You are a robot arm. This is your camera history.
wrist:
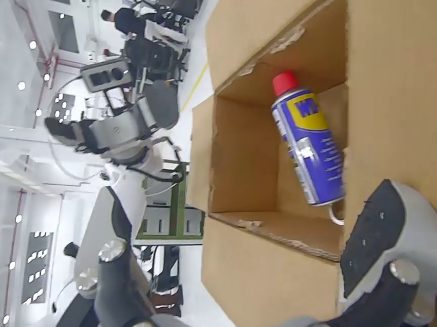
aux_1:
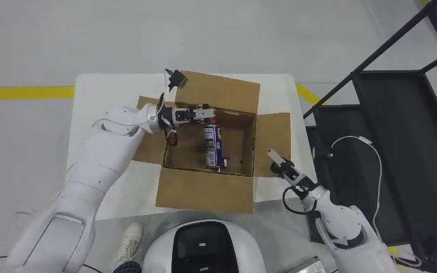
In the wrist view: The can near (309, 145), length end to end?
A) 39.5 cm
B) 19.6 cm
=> B) 19.6 cm
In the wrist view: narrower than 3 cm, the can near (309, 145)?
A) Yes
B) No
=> B) No
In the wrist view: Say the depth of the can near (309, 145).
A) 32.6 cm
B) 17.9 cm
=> A) 32.6 cm
